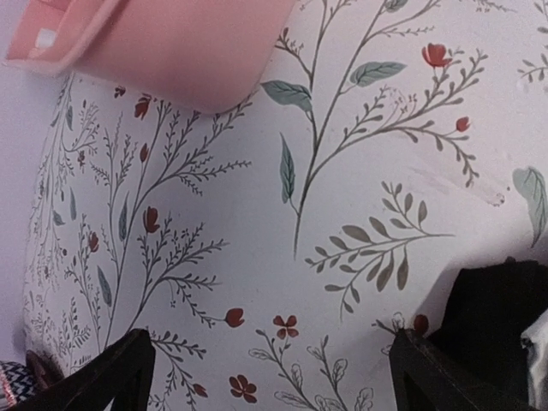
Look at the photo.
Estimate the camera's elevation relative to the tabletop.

4.3 inches

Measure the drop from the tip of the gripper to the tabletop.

0.9 inches

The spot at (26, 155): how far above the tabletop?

0.8 inches

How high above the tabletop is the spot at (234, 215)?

0.0 inches

